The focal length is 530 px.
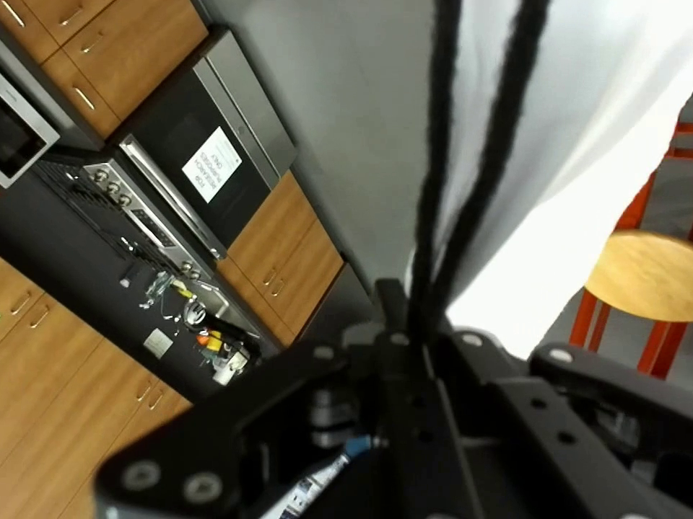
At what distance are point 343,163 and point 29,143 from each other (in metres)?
1.584

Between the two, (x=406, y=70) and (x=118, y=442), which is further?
(x=118, y=442)

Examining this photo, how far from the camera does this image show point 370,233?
11.508ft

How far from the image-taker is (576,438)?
90 mm

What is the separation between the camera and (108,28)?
2105 millimetres

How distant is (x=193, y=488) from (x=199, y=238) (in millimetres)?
2623

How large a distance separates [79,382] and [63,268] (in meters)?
0.612

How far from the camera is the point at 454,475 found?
7.7 centimetres

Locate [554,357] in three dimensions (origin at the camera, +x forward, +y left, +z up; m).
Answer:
(0.121, -0.046, -0.022)

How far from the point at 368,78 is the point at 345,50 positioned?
0.515 feet

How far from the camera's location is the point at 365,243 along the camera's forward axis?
365.7 cm

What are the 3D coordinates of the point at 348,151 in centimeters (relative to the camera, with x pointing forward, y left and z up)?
(290.5, -0.7, 59.1)

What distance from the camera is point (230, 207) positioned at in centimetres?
274.8

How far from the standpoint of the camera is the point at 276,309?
3456 mm

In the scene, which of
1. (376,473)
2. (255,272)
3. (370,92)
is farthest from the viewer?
(255,272)

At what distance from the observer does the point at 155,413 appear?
3.066 meters

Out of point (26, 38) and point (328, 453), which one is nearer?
point (328, 453)

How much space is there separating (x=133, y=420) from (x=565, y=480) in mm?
3256

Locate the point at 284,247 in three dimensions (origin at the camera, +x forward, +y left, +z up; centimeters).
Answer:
(341.6, 40.4, 7.7)

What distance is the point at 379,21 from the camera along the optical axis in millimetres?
2098

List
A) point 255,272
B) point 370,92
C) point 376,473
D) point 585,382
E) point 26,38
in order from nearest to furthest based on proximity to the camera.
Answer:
point 376,473 < point 585,382 < point 26,38 < point 370,92 < point 255,272

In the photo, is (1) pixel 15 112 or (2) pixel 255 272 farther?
(2) pixel 255 272

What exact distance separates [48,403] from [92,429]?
321 millimetres
